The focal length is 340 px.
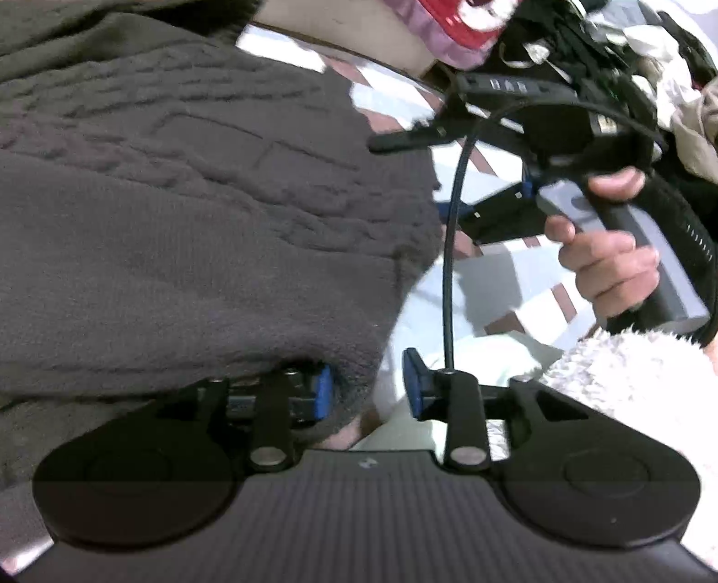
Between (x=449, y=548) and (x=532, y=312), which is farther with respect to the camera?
(x=532, y=312)

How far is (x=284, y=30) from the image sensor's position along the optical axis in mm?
368

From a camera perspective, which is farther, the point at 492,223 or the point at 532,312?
the point at 532,312

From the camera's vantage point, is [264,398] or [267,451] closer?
[267,451]

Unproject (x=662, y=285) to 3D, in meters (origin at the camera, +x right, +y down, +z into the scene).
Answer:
(0.176, -0.002, 0.142)

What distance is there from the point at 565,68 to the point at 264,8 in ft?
1.750

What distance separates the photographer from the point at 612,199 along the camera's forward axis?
17.2cm

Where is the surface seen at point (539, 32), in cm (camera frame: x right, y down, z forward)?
(33.7, -48.6, 44.2)

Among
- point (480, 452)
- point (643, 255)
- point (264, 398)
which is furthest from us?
point (643, 255)

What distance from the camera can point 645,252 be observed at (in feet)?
0.484

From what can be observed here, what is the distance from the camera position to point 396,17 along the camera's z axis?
39.9 centimetres

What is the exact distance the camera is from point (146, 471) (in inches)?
1.98

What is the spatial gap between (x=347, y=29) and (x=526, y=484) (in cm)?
55.4

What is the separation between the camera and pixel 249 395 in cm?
9.1

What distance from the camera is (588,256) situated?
17.0 cm

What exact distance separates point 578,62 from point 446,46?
0.272 m

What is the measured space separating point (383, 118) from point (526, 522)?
477 mm

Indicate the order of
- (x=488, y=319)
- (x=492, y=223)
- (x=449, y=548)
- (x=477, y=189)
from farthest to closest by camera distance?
(x=477, y=189), (x=488, y=319), (x=492, y=223), (x=449, y=548)

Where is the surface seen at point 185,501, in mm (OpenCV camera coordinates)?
(-30, 36, 45)

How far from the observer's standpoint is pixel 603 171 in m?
0.174

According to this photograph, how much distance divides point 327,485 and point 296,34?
1.710 feet

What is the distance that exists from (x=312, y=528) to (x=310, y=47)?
0.547 metres

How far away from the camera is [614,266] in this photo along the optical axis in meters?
0.157
